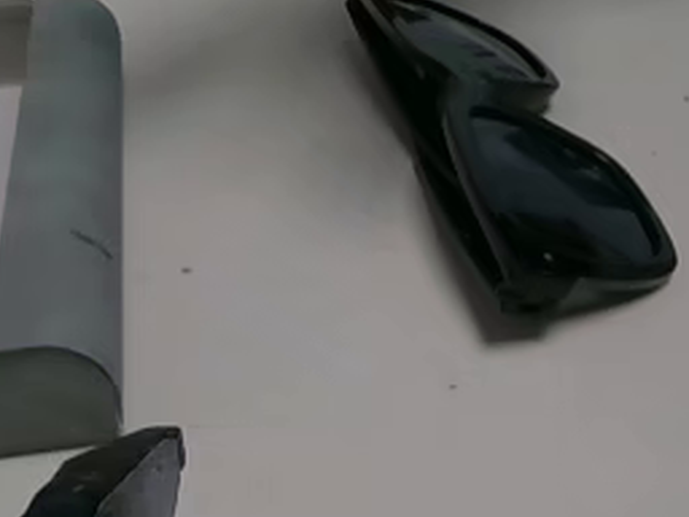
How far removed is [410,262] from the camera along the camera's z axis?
23.9 cm

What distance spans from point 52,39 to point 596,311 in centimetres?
15.4

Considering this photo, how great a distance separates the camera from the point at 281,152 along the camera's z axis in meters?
0.28

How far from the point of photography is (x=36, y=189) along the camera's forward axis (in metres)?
0.22

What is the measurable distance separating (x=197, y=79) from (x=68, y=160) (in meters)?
0.09

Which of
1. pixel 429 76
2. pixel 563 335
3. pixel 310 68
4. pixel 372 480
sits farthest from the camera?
pixel 310 68

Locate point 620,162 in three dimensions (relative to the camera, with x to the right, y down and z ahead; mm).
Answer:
(70, -24, 269)

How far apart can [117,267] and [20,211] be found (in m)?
0.02

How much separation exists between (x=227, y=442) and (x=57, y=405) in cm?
3.2

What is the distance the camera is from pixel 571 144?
0.810 feet

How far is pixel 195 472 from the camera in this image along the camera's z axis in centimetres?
19.1

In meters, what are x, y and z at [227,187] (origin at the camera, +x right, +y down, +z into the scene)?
(-0.029, -0.017, 0.267)

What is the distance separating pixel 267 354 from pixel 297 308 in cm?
1.6

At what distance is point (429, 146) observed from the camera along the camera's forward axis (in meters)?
0.27

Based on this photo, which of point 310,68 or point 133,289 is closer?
point 133,289

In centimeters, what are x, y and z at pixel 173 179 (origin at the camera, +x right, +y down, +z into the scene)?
(-4.3, -2.0, 27.1)

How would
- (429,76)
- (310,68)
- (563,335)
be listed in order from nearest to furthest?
1. (563,335)
2. (429,76)
3. (310,68)

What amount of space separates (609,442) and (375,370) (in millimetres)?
48

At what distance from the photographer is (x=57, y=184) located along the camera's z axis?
0.23 meters

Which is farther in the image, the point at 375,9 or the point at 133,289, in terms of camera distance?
the point at 375,9

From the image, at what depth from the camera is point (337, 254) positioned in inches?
9.56

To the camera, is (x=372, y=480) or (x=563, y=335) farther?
(x=563, y=335)

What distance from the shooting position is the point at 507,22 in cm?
33.6
